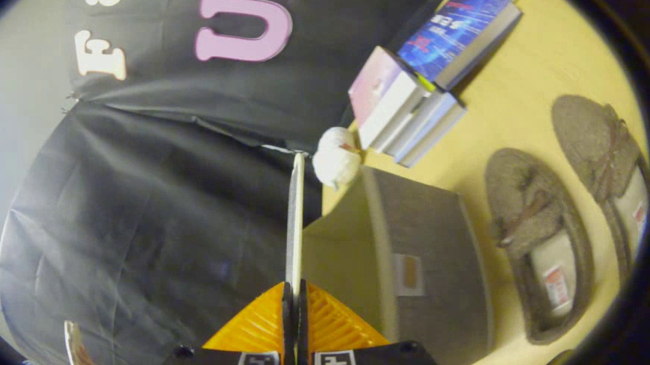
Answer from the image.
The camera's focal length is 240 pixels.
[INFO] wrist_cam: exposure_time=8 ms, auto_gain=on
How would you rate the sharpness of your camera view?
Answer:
Somewhat soft and blurry.
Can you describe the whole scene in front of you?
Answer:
I see a yellowish surface with a grey fabric bin, some books, a small white object and a pair of brown slippers on it. Beside it is a large sheet of black material with pink and cream letters. My orange gripper fingers are at the bottom of the view.
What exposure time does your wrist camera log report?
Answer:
8 ms
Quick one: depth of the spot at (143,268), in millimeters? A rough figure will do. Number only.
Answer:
552
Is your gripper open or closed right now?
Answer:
My gripper looks closed or nearly closed, with its orange fingers close together.
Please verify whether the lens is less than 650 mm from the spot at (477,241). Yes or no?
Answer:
Yes
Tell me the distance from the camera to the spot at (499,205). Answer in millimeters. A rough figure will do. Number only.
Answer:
242
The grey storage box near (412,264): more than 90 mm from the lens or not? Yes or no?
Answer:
Yes
